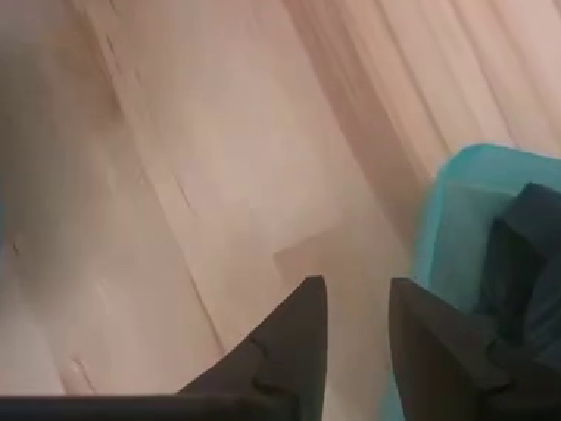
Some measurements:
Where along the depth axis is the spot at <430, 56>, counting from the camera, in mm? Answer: 272 mm or so.
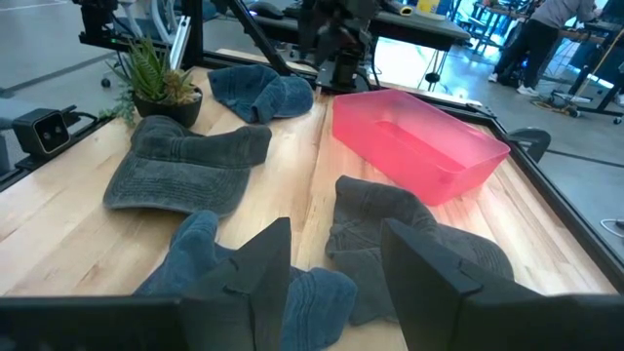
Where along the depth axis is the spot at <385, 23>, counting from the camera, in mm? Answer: 997 mm or so.
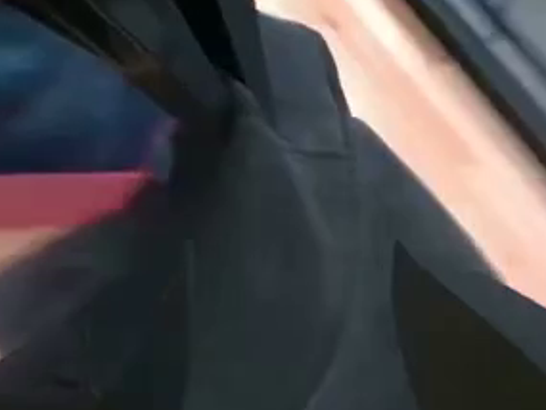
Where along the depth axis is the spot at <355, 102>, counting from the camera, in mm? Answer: 425 mm or so.
